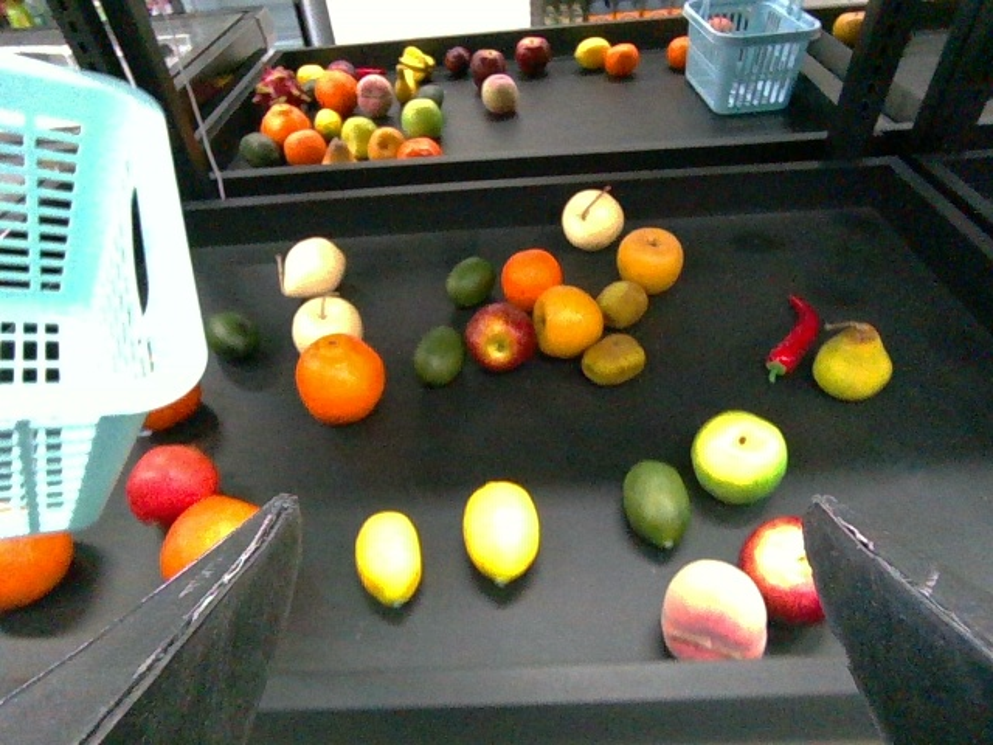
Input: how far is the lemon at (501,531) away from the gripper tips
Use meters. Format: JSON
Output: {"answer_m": 0.45}
